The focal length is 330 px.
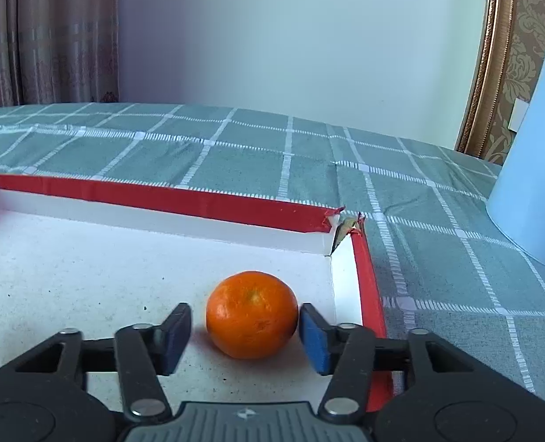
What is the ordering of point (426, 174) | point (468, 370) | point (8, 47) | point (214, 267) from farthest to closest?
point (8, 47)
point (426, 174)
point (214, 267)
point (468, 370)

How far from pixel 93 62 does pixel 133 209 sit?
3.828ft

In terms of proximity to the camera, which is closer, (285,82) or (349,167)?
(349,167)

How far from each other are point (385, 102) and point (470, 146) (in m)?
0.287

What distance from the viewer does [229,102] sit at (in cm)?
107.0

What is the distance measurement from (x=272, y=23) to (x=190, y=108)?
58.7cm

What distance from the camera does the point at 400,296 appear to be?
209mm

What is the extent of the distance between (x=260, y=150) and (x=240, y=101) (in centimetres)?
75.5

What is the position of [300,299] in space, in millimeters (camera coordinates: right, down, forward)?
(17, 47, 192)

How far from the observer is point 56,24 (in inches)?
31.57

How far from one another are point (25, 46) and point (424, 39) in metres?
1.182

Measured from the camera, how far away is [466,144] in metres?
0.757

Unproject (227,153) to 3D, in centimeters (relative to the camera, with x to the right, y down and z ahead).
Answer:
(-5.0, -7.7, 36.4)

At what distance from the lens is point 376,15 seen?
780mm

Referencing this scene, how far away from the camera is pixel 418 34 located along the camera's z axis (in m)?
0.765

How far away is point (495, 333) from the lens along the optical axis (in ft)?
0.609

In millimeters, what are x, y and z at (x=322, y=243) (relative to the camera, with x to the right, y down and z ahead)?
(34, 15, 225)

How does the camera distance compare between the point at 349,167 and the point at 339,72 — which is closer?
the point at 349,167

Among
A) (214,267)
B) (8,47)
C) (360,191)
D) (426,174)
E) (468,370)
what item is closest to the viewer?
(468,370)

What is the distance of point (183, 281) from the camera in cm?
19.3

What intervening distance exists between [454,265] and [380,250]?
7.0cm

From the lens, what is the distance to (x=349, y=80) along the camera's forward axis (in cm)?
91.1

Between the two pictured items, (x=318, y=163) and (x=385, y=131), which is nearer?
(x=318, y=163)
